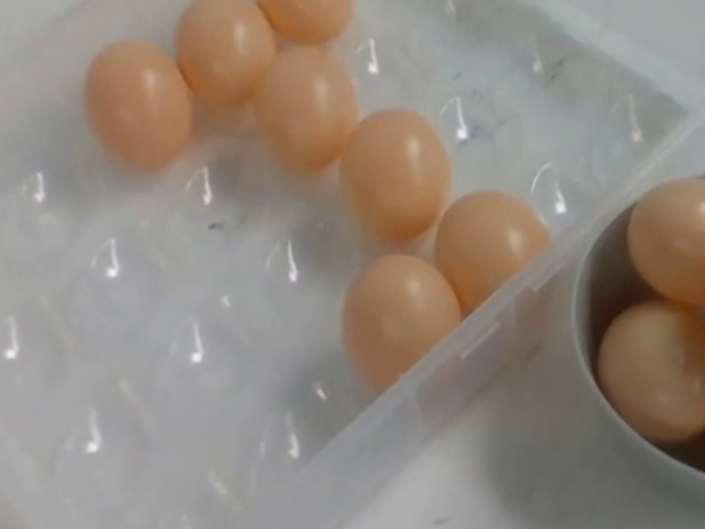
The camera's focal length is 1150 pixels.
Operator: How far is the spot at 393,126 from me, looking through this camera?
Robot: 44.0 cm from the camera.
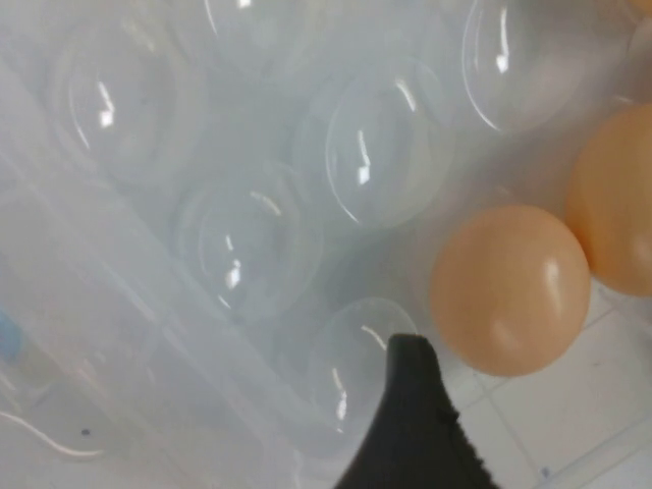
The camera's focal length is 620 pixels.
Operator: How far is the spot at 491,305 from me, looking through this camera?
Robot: 16.1 cm from the camera.
